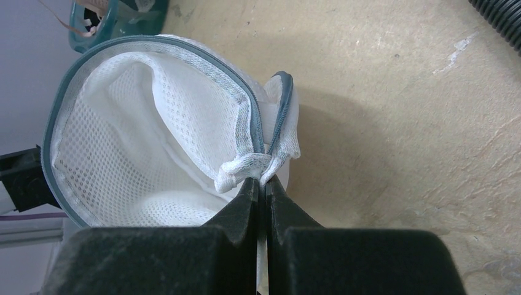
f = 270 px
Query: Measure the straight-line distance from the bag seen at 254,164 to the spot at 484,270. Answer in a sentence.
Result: The distance from the bag seen at 254,164 to the spot at 484,270 is 137 millimeters.
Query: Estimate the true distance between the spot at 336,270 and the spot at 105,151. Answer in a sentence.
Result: The direct distance between the spot at 336,270 and the spot at 105,151 works out to 178 millimeters.
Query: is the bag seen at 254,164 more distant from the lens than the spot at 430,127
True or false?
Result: False
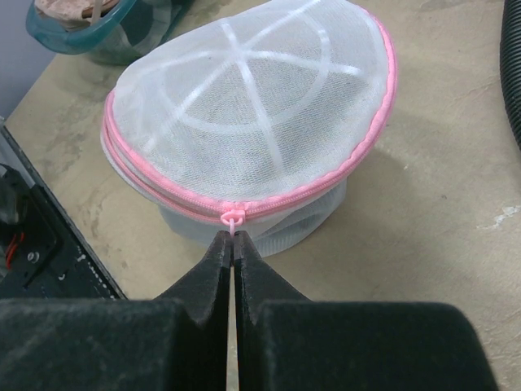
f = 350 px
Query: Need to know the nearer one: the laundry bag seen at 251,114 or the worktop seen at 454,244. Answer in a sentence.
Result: Weighing the laundry bag seen at 251,114 against the worktop seen at 454,244 for camera distance, the nearer is the laundry bag.
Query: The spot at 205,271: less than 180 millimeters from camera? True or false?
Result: True
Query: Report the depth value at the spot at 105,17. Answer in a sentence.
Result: The distance from the camera to the spot at 105,17 comes out to 376 millimeters.
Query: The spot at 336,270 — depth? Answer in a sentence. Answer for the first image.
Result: The camera sees the spot at 336,270 at a depth of 31 millimeters.
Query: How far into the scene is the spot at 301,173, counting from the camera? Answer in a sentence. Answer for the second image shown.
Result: Looking through the camera, the spot at 301,173 is about 157 millimeters away.
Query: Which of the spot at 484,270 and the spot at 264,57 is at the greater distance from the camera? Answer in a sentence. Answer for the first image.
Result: Between the spot at 484,270 and the spot at 264,57, the one lying at greater depth is the spot at 264,57.
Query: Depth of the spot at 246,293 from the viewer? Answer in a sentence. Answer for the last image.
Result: The range from the camera to the spot at 246,293 is 82 millimeters.
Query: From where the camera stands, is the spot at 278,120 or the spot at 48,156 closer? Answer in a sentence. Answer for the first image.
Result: Of the spot at 48,156 and the spot at 278,120, the one nearer the lens is the spot at 278,120.
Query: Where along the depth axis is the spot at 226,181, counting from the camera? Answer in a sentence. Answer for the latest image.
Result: Along the camera's viewing axis, the spot at 226,181 is 154 millimeters out.
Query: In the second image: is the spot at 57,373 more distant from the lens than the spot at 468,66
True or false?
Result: False
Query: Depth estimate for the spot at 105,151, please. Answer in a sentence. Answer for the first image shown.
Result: The spot at 105,151 lies at roughly 170 millimeters from the camera.
